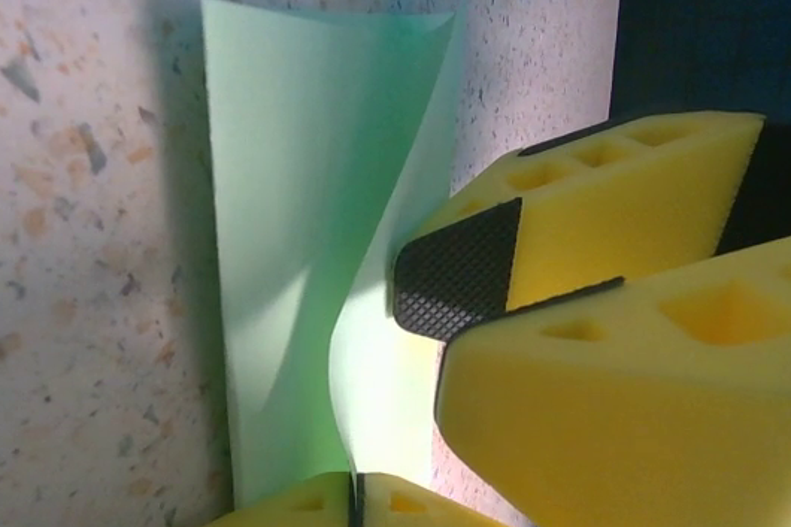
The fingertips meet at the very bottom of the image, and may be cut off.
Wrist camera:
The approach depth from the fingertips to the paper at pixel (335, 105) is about 26 millimeters.
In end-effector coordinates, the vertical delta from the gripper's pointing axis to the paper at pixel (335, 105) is 58 millimeters up.
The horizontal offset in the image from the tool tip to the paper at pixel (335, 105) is 4 millimeters left.
